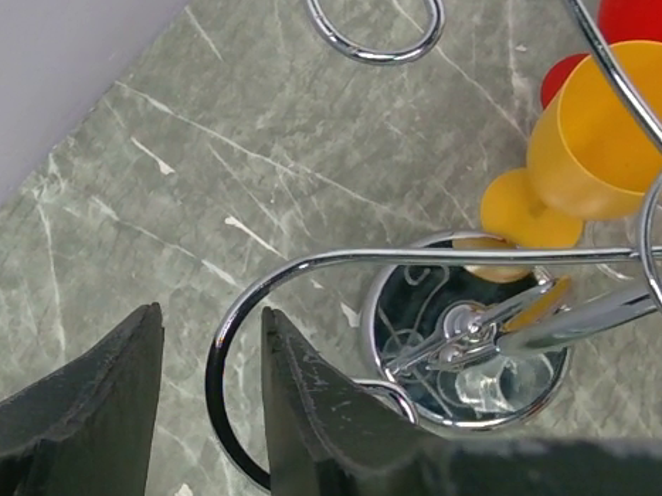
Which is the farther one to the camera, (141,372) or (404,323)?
(404,323)

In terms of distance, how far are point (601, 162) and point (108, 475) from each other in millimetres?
386

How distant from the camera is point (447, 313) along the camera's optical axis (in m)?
0.463

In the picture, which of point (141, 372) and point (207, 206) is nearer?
point (141, 372)

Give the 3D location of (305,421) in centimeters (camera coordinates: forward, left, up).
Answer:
(8.0, 0.4, -2.2)

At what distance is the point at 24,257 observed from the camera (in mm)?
470

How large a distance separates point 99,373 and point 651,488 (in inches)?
3.16

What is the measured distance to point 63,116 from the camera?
48.5cm

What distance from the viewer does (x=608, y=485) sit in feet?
0.114

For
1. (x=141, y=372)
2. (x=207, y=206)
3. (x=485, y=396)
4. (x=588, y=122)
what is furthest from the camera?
(x=207, y=206)

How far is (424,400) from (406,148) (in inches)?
7.70

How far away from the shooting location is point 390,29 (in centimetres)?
53.0

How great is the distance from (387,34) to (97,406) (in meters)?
0.497

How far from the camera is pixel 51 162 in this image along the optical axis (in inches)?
19.33

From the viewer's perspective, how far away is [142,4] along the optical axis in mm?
491

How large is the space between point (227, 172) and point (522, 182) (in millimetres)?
228

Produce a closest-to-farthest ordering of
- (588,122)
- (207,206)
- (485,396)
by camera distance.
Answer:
(588,122)
(485,396)
(207,206)

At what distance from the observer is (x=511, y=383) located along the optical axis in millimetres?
456

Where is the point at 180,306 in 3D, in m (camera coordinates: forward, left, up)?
(0.465, 0.117, -0.046)

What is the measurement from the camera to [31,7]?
39.5 centimetres

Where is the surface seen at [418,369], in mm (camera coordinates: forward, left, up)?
(454, -61, -87)

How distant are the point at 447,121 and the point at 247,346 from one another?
0.787 feet

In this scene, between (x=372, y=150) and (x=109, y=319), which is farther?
(x=372, y=150)
